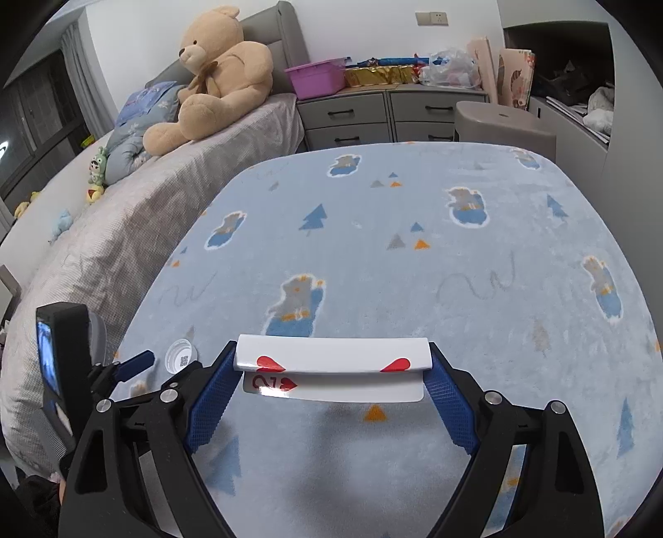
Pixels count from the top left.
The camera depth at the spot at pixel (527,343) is 16 centimetres.
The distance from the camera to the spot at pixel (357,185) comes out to 36 centimetres.
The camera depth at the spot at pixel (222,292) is 28 centimetres.
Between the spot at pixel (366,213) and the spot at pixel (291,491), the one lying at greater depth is the spot at pixel (366,213).
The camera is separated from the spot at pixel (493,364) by 16 centimetres.
